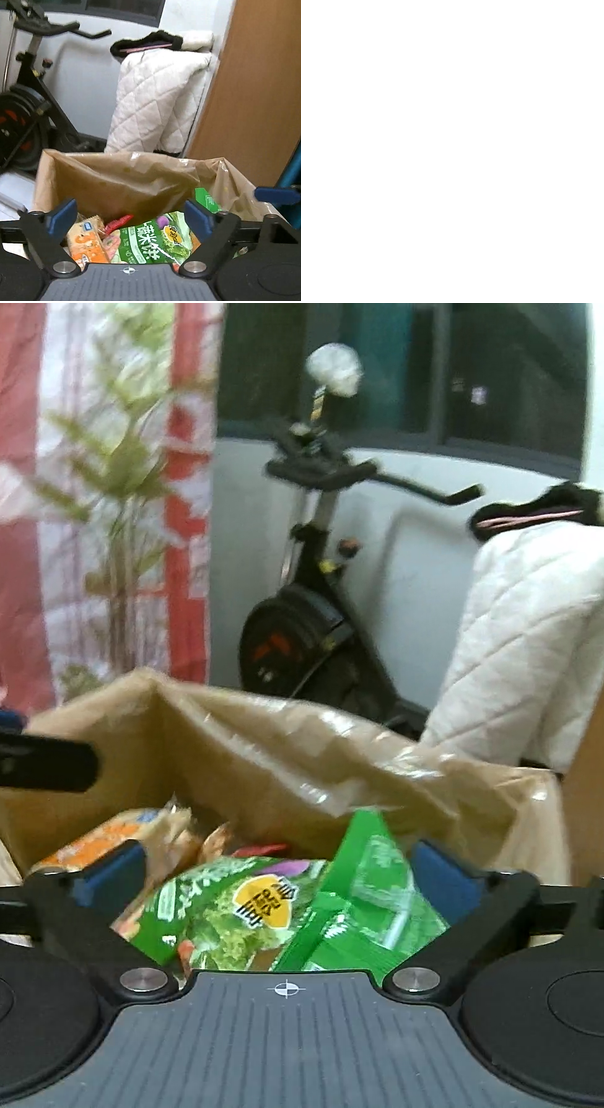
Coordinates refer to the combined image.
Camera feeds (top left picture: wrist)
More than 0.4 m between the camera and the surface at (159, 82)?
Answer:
Yes
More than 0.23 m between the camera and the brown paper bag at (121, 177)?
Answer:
Yes
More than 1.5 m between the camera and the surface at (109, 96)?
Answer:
No
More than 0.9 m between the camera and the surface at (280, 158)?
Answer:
No
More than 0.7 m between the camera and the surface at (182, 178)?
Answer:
No
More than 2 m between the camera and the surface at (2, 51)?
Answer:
No
